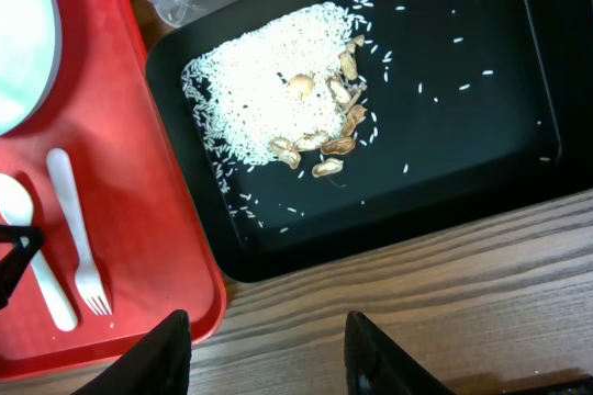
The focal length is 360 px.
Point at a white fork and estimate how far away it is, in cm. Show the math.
Position in the image: (88, 281)
Opposite edges: (53, 150), (98, 314)
Size in the image = sqrt((98 - 53)^2 + (314 - 150)^2) = 170 px
Real size ≈ 15.6 cm
Distance from the camera = focal length * real size / size in the image = 360 * 15.6 / 170 = 33.0 cm
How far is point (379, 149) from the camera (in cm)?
26.8
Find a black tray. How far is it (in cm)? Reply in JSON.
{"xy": [535, 111], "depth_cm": 24.7}
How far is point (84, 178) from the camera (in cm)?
31.5
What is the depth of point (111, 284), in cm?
33.0
